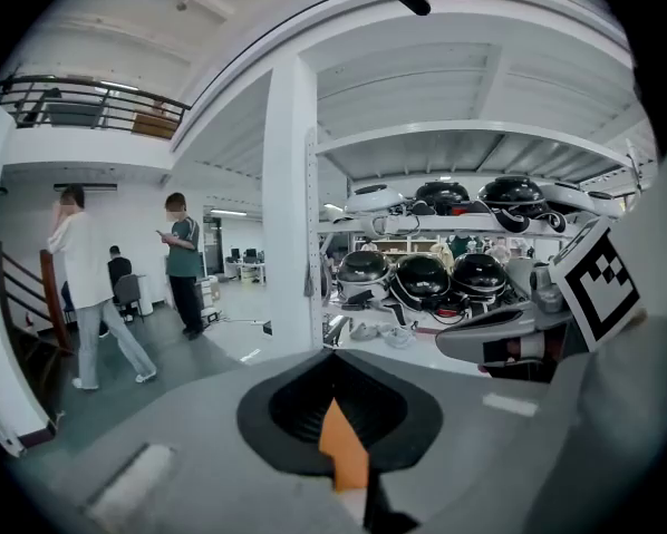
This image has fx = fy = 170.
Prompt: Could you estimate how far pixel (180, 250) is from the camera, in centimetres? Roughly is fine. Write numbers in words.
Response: One hundred fifty-one centimetres.

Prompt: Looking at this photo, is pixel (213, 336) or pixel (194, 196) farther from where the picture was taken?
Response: Pixel (194, 196).

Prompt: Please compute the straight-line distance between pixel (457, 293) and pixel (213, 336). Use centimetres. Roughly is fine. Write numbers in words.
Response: Two hundred ninety-eight centimetres.

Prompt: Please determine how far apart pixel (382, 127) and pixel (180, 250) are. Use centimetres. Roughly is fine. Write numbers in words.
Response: Two hundred eighty-nine centimetres.

